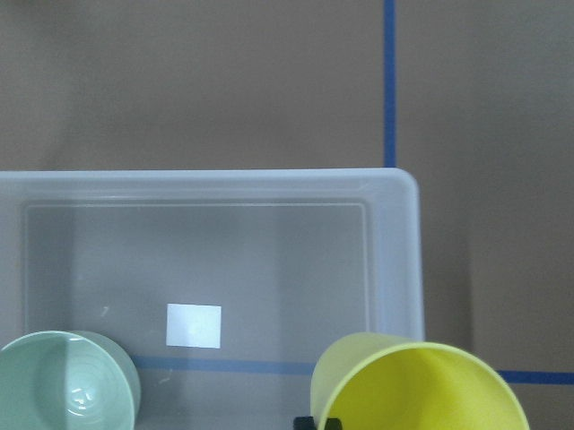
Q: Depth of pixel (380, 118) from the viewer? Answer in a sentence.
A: It's 38 cm away.
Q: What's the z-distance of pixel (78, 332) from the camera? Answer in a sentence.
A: That's 35 cm.
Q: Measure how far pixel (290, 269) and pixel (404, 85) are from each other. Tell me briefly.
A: approx 20 cm
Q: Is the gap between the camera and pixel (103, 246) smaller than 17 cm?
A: No.
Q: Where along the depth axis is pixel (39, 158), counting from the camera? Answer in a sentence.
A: Pixel (39, 158) sits about 38 cm away.
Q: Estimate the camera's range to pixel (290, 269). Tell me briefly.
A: 37 cm from the camera.
